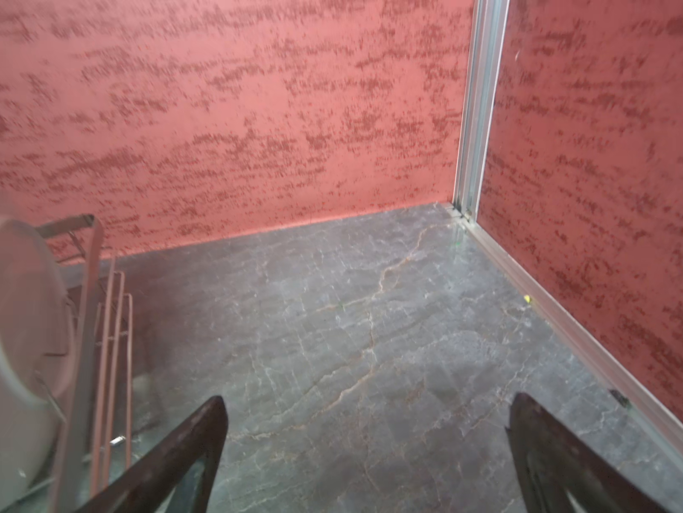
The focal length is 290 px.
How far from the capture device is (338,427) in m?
0.223

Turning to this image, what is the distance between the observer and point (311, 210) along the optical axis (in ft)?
1.623

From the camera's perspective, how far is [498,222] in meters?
0.444

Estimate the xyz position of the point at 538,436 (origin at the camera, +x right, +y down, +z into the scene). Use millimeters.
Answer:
(53, 45, 75)

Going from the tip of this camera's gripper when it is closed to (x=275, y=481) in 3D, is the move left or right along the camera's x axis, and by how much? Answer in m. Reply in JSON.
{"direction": "left", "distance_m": 0.050}

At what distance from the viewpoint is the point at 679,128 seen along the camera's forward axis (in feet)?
0.643

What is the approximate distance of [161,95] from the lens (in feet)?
1.243

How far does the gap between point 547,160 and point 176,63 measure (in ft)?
1.520

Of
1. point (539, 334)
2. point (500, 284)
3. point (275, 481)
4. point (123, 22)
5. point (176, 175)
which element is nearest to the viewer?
point (275, 481)

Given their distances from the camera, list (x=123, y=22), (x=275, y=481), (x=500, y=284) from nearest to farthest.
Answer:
(x=275, y=481), (x=500, y=284), (x=123, y=22)

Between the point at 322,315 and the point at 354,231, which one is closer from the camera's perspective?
the point at 322,315

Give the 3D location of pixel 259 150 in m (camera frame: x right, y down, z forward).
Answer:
(-0.118, -0.146, 0.429)

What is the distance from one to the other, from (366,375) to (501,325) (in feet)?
0.463

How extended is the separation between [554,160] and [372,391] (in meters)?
0.314

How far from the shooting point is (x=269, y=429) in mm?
229

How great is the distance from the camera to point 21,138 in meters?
0.389

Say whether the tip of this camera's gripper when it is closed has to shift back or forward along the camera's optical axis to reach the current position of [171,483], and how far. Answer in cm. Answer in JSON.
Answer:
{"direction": "back", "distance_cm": 1.9}

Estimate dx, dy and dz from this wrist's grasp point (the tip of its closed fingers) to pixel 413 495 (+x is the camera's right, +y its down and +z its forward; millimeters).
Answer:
(40, 94, 88)

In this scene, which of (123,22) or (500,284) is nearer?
(500,284)

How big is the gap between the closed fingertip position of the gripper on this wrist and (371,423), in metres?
0.145

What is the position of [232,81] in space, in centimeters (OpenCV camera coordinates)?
(-13.9, -21.3, 37.9)

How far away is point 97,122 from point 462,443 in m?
0.521

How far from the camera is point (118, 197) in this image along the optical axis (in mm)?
443

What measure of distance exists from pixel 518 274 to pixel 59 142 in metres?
0.634

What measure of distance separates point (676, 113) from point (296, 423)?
1.196ft

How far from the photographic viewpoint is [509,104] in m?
0.373

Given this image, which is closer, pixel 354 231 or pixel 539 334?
pixel 539 334
